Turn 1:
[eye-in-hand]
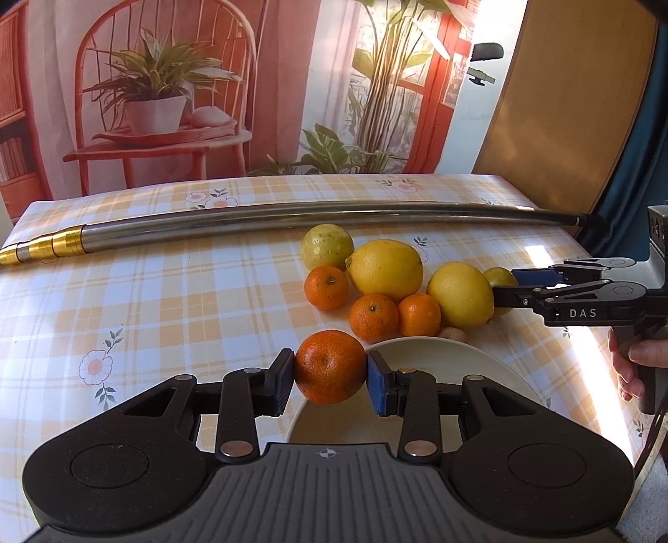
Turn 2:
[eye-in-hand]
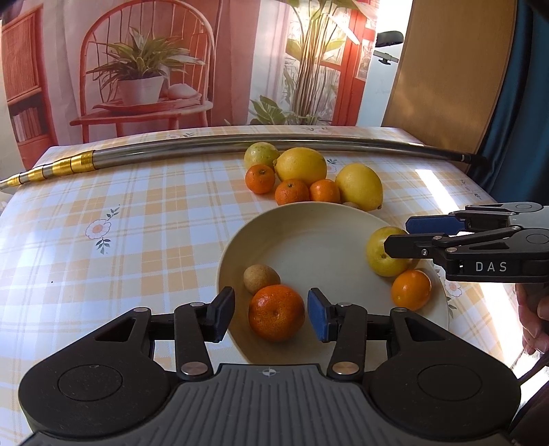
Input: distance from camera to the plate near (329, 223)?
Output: 26.0 centimetres
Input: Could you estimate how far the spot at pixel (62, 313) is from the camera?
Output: 15.8 centimetres
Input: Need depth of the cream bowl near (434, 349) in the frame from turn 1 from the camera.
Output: 21.5 centimetres
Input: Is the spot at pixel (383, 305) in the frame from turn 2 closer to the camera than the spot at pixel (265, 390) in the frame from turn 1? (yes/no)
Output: no
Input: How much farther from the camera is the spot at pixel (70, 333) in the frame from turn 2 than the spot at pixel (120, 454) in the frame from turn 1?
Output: 9.9 centimetres
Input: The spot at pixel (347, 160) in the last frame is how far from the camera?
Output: 40.7 centimetres
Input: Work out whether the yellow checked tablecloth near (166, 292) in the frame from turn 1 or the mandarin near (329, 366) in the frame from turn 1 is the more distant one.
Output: the yellow checked tablecloth
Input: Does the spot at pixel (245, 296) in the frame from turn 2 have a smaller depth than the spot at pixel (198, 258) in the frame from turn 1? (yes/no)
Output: yes
